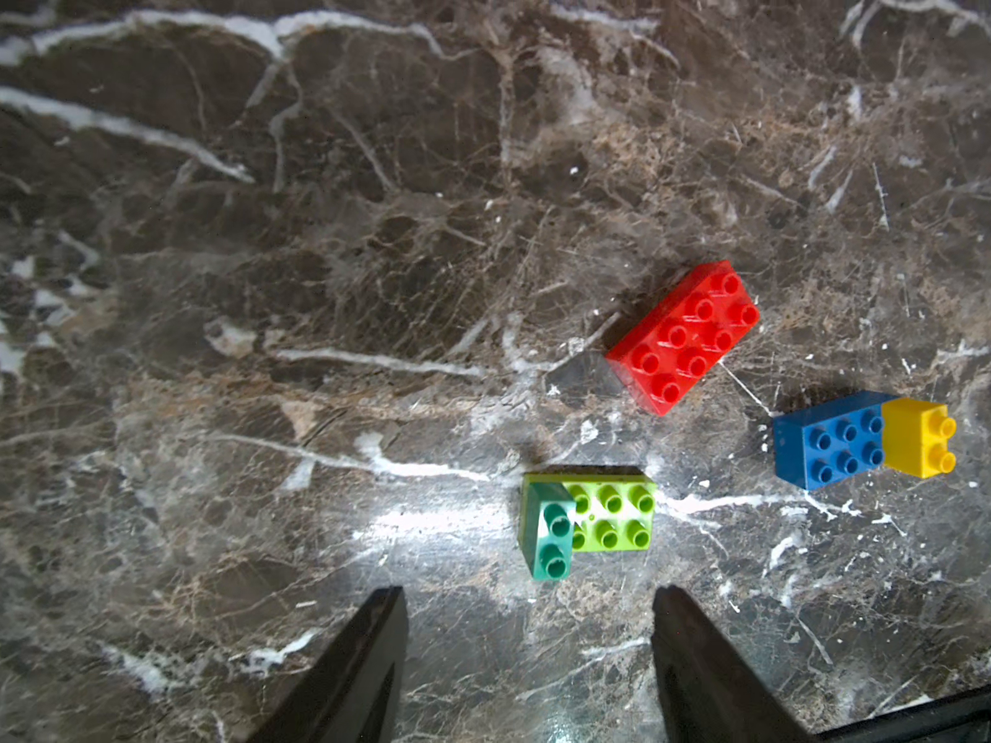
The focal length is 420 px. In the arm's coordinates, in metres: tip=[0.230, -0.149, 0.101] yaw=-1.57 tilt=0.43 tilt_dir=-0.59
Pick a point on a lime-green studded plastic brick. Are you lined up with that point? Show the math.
Lime-green studded plastic brick: pixel (613, 499)
Going straight down, the gripper lands at: (476, 466)
Error right in the image ≈ 0.063 m
Error up in the image ≈ -0.017 m
Image right, in the arm's axes = (cos(yaw), sin(yaw)) = (cos(-1.57), sin(-1.57)) = (0.001, -1.000)
Image up, in the arm's axes = (-sin(yaw), cos(yaw)) = (1.000, 0.001)
Move = error right × image right + error up × image up = 0.063 × (0.001, -1.000) + (-0.017) × (1.000, 0.001) = (-0.017, -0.063) m
Target = tip + move = (0.230, -0.149) + (-0.017, -0.063) = (0.213, -0.212) m
Length of the move = √((-0.017)² + (-0.063)²) = 0.065 m
Lined up (within 0.02 m)? 0.065 ≥ 0.02, so no
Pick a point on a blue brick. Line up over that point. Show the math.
Blue brick: pixel (827, 437)
Going straight down, the gripper lands at: (476, 466)
Error right in the image ≈ 0.169 m
Error up in the image ≈ 0.007 m
Image right, in the arm's axes = (cos(yaw), sin(yaw)) = (cos(-1.57), sin(-1.57)) = (0.001, -1.000)
Image up, in the arm's axes = (-sin(yaw), cos(yaw)) = (1.000, 0.001)
Move = error right × image right + error up × image up = 0.169 × (0.001, -1.000) + 0.007 × (1.000, 0.001) = (0.007, -0.169) m
Target = tip + move = (0.230, -0.149) + (0.007, -0.169) = (0.237, -0.318) m
Length of the move = √(0.007² + (-0.169)²) = 0.169 m
Lined up before the move (within 0.02 m)? 0.169 ≥ 0.02, so no
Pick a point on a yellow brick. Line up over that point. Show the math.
Yellow brick: pixel (918, 424)
Going straight down, the gripper lands at: (476, 466)
Error right in the image ≈ 0.206 m
Error up in the image ≈ 0.015 m
Image right, in the arm's axes = (cos(yaw), sin(yaw)) = (cos(-1.57), sin(-1.57)) = (0.001, -1.000)
Image up, in the arm's axes = (-sin(yaw), cos(yaw)) = (1.000, 0.001)
Move = error right × image right + error up × image up = 0.206 × (0.001, -1.000) + 0.015 × (1.000, 0.001) = (0.015, -0.206) m
Target = tip + move = (0.230, -0.149) + (0.015, -0.206) = (0.245, -0.355) m
Length of the move = √(0.015² + (-0.206)²) = 0.207 m
Lined up before the move (within 0.02 m)? 0.207 ≥ 0.02, so no
